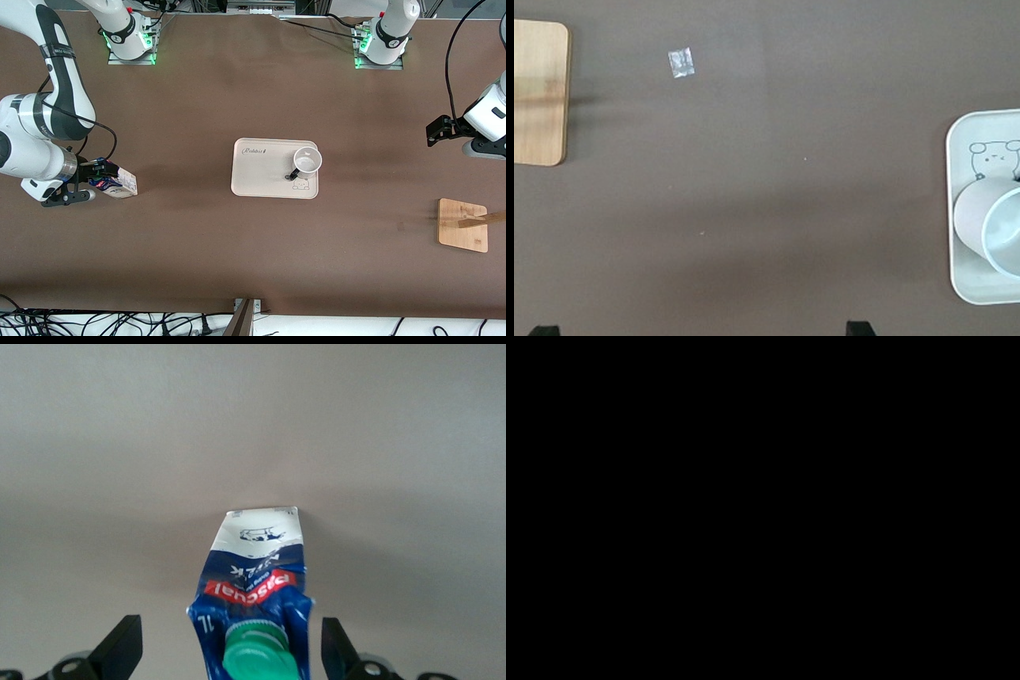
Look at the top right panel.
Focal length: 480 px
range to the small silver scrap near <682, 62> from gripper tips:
40.9 centimeters.
